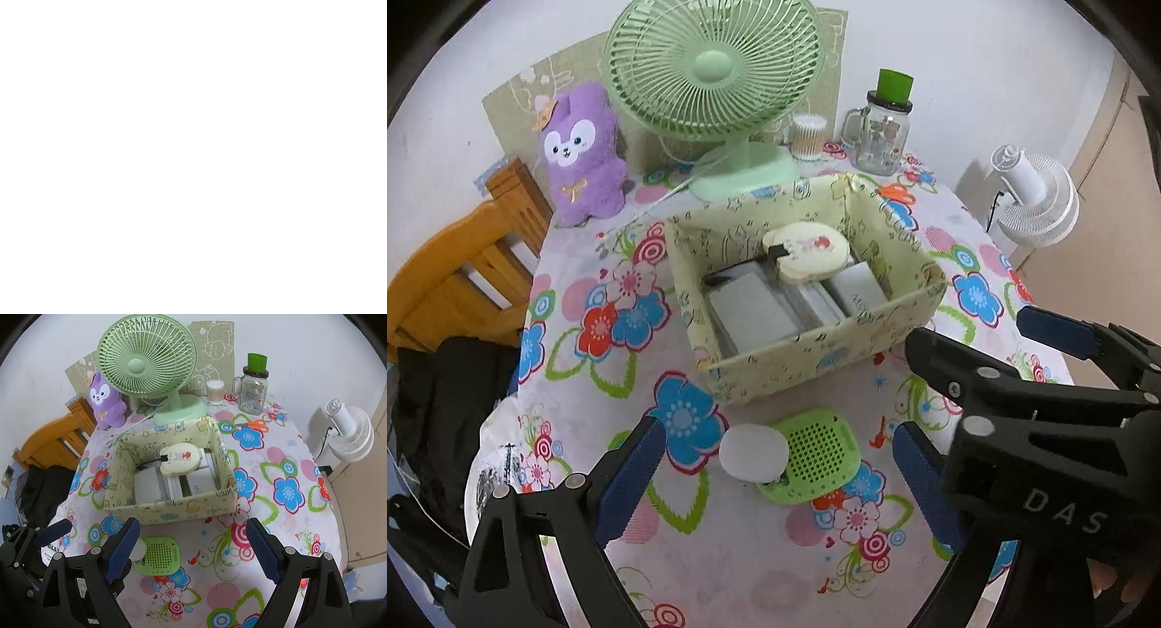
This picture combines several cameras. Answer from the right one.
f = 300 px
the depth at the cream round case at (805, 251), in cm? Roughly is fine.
It's about 26 centimetres away.
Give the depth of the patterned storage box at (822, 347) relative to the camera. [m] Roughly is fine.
Somewhere near 0.20 metres.
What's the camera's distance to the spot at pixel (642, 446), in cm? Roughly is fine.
Maybe 9 centimetres.
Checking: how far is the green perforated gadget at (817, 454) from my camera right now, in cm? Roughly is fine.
Approximately 24 centimetres.
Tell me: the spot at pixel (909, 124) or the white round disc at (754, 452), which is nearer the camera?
Should be the white round disc at (754, 452).
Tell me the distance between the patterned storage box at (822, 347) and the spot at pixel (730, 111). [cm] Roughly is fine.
Straight line: 24 centimetres.
